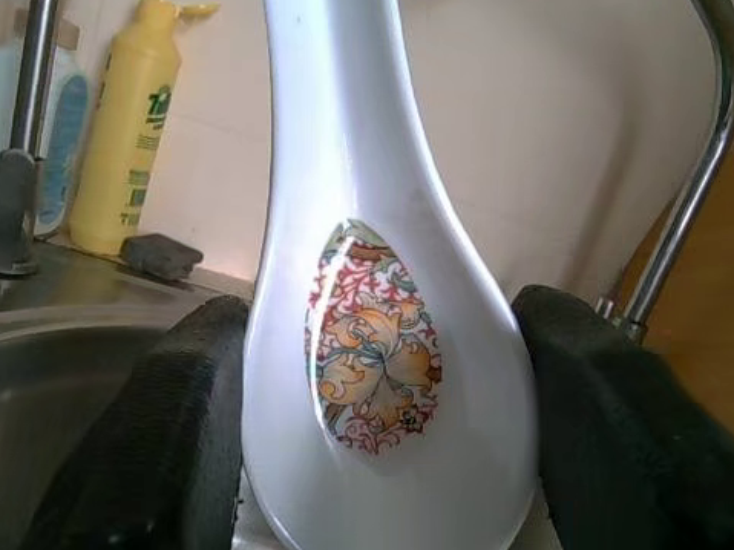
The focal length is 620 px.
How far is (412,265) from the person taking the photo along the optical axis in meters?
0.10

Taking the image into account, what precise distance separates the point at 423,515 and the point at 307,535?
1.9 cm

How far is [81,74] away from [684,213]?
1.476ft

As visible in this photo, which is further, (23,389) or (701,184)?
(701,184)

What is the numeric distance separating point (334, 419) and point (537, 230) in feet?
1.58

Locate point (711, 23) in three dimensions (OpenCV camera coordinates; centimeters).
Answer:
(22.8, -16.7, 42.5)

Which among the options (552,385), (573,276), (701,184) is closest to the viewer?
(552,385)

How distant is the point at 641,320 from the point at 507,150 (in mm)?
174

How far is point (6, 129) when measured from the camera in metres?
0.41

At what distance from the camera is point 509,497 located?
0.09m

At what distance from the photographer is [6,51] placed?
0.40 metres

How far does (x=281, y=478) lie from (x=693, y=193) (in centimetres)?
45.5

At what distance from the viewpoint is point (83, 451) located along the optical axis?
0.06 metres

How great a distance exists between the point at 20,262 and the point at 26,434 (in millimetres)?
108

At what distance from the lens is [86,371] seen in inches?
14.05

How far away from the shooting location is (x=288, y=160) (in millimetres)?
100

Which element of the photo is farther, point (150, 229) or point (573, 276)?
point (573, 276)

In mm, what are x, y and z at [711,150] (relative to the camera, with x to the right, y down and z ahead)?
(249, -90, 464)

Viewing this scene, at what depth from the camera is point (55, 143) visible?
1.381 ft

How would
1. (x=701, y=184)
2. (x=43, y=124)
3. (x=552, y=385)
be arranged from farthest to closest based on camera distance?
(x=701, y=184) → (x=43, y=124) → (x=552, y=385)

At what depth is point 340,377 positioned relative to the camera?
0.10m

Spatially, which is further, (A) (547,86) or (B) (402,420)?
(A) (547,86)

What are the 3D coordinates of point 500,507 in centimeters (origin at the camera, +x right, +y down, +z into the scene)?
(2.0, 3.5, 9.4)
